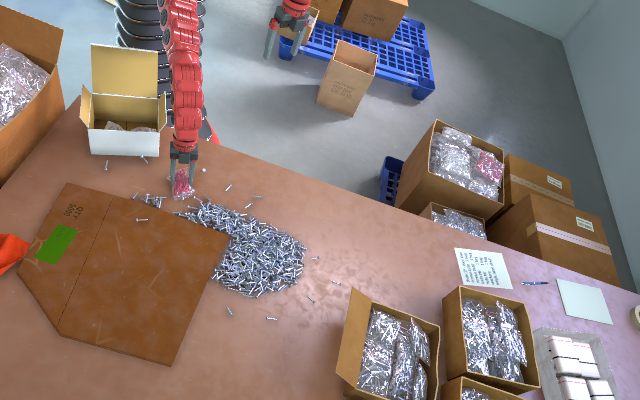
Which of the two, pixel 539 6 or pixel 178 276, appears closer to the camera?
pixel 178 276

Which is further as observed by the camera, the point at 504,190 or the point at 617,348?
the point at 504,190

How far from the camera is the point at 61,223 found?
123.3cm

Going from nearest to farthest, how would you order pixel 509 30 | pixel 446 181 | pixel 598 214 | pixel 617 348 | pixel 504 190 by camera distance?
pixel 617 348 < pixel 446 181 < pixel 504 190 < pixel 598 214 < pixel 509 30

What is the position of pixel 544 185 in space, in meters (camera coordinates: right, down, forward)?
(1.237, -0.080, 2.453)

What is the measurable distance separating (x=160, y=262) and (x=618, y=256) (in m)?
3.131

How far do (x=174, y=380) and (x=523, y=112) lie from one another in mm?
3597

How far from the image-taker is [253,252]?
135.0 cm

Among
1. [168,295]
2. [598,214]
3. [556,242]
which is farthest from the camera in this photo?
[598,214]

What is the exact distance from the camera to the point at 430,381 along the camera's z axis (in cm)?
125.9

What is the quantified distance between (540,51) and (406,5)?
82.88 inches

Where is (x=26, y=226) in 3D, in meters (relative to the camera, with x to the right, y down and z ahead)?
(-0.795, 0.072, 1.206)

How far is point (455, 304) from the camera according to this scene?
1406 millimetres

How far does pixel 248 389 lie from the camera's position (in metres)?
1.148

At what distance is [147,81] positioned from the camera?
1.418 meters

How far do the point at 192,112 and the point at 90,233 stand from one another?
442 mm

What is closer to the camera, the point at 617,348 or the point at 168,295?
the point at 168,295

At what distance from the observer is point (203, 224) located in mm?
1377

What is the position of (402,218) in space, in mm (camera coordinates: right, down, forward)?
(305, 68, 1648)

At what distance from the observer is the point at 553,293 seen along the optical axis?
1.672 meters

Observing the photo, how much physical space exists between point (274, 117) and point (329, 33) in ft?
3.078

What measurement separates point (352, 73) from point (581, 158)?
218.2 centimetres

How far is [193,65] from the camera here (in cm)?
124.0
